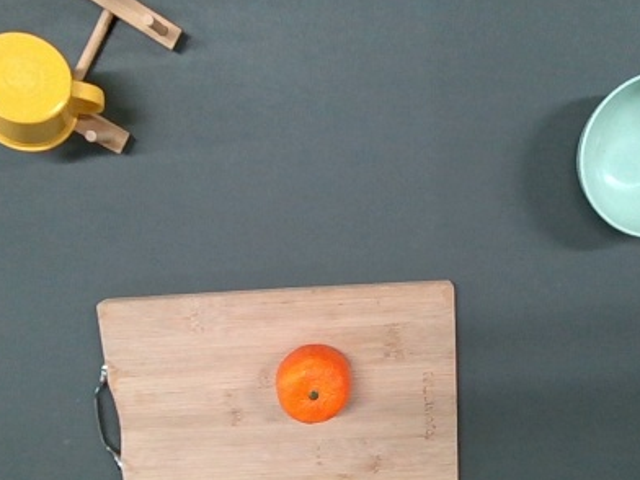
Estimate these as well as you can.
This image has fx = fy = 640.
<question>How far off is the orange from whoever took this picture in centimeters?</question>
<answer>54.4 cm</answer>
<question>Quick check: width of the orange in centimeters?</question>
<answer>6.4 cm</answer>
